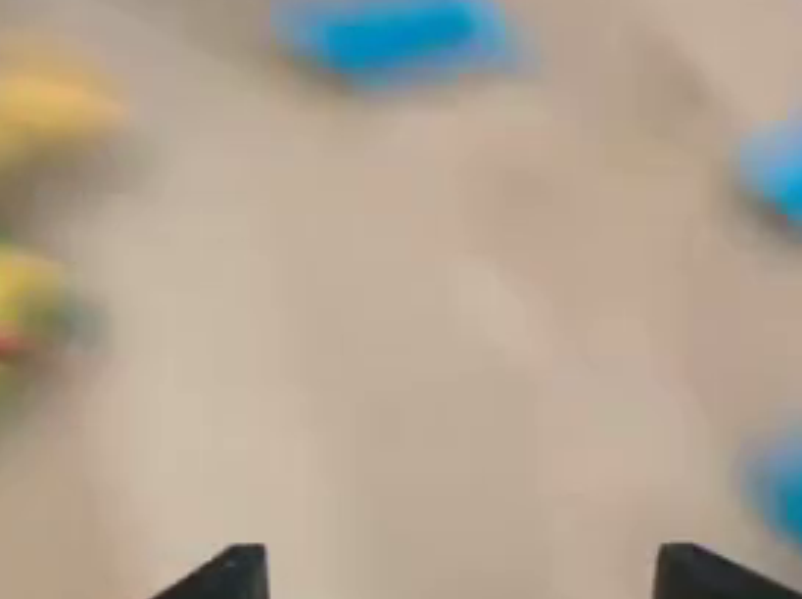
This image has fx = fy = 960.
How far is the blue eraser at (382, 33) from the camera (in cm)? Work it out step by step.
Physical size ≈ 6.5 cm
Endpoints: (290, 47), (502, 17)
Size in the image = √((502 - 290)² + (47 - 17)²) = 214 px
Depth = focal length · physical size / size in the image = 960 · 6.5 / 214 = 29.2 cm
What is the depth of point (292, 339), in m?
0.249
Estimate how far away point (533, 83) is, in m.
0.284
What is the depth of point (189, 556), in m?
0.225
